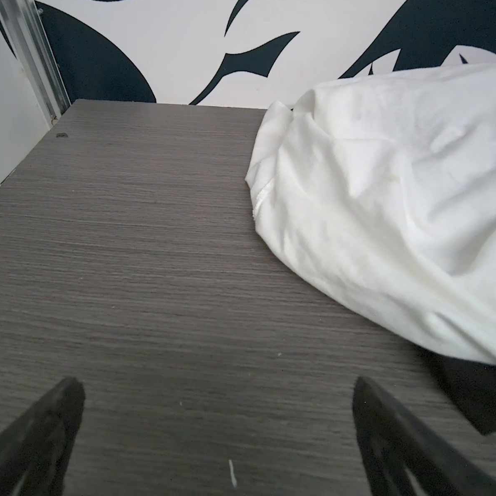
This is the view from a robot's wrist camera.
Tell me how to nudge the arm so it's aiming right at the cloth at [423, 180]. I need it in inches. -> 5.7 inches right and 1.4 inches up should do it.
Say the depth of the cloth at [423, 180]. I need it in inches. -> Somewhere near 7.3 inches.
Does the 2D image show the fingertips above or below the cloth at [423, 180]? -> The fingertips appear below the cloth at [423, 180] in the 2D image.
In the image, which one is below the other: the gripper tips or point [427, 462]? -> In the image, point [427, 462] is below the gripper tips.
